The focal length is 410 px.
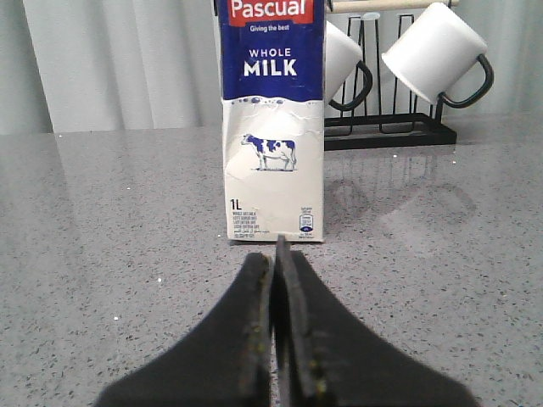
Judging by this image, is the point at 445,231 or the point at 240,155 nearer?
the point at 240,155

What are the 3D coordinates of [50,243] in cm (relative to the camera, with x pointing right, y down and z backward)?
(-18.4, 4.9, -34.8)

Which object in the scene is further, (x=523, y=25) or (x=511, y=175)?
(x=523, y=25)

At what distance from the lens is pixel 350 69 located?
0.498m

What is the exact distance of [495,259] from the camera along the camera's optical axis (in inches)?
11.44

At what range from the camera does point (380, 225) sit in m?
0.345

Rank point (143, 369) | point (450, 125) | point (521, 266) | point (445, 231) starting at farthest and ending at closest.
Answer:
point (450, 125) → point (445, 231) → point (521, 266) → point (143, 369)

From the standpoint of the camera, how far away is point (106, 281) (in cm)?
29.1

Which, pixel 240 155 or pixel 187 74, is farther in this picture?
pixel 187 74

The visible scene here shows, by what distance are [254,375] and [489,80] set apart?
507mm

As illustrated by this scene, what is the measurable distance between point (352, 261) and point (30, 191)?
369 millimetres

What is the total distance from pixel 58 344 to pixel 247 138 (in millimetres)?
169

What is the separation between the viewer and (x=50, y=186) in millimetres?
477

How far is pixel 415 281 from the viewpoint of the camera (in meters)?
0.270

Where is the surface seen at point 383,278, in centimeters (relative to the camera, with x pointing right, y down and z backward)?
(7.3, 6.2, -27.5)

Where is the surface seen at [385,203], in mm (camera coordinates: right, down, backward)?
(105, 17, -385)

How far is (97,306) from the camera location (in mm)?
265

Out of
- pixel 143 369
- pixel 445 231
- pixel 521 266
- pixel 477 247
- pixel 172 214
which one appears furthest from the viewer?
pixel 172 214

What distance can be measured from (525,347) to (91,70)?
2.248ft

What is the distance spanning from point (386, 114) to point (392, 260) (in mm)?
403

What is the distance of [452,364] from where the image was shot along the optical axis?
8.15 inches

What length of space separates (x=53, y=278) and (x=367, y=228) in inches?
9.42

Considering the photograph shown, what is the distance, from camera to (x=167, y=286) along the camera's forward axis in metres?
0.281
